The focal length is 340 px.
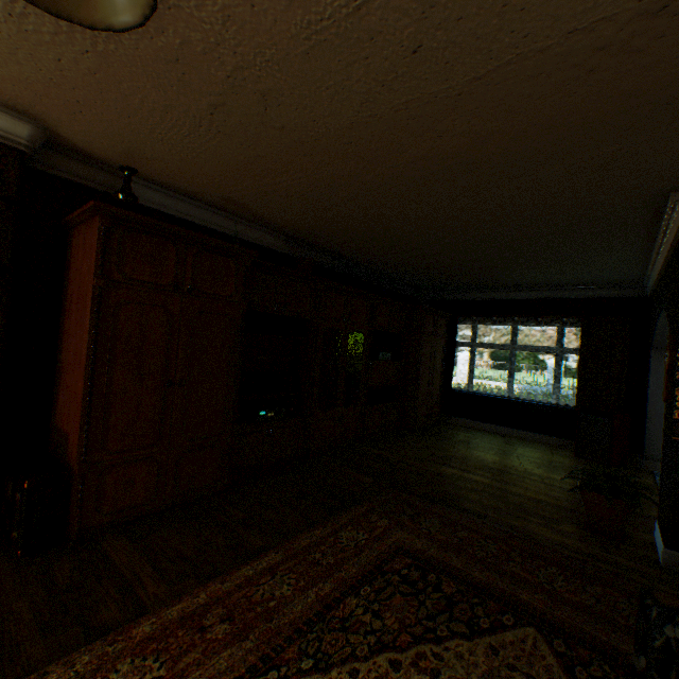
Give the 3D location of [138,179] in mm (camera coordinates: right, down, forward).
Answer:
(-2074, -1647, 3502)

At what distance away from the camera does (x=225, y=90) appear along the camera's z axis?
213 centimetres

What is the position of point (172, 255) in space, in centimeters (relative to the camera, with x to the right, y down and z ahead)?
(-149, -75, 302)

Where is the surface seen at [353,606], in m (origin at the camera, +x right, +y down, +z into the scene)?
(0.09, 1.68, 2.14)

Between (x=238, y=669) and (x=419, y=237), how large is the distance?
14.7 ft

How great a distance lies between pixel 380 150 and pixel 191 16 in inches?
56.4

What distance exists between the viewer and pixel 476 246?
4.78 meters

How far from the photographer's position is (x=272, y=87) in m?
2.07

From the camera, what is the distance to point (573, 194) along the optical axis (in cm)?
308

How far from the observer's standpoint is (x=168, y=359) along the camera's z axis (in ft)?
9.98

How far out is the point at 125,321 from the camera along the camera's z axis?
9.07 feet

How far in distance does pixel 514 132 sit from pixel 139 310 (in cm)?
313

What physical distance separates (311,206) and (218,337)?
1794 mm

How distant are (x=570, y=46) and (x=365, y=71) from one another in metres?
1.01

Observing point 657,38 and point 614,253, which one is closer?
point 657,38

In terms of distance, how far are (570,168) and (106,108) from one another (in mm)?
3487

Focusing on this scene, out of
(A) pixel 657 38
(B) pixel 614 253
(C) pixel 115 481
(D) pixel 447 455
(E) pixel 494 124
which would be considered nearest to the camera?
(A) pixel 657 38

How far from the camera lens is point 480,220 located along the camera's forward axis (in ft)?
12.6

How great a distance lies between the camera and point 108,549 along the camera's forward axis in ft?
8.37

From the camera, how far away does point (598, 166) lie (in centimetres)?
261

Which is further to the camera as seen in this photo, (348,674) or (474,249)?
(474,249)

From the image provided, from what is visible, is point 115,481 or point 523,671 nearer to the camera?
point 523,671

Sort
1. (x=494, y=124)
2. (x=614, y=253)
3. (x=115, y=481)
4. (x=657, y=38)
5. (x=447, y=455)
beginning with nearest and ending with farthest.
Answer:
(x=657, y=38) < (x=494, y=124) < (x=115, y=481) < (x=614, y=253) < (x=447, y=455)
